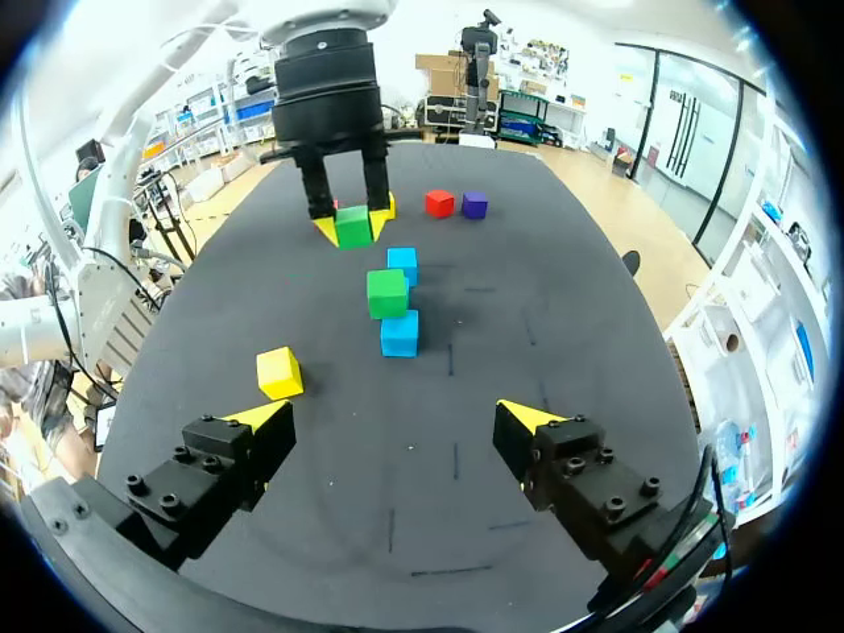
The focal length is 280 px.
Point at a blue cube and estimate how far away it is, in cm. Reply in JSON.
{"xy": [400, 332], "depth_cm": 22.5}
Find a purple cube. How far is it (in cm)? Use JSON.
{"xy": [476, 203], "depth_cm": 37.3}
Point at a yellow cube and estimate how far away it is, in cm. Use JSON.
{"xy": [280, 376], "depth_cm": 19.7}
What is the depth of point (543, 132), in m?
3.368
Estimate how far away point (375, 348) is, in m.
0.250
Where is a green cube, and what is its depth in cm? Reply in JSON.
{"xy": [385, 284], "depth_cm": 22.0}
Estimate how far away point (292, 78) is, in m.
0.125
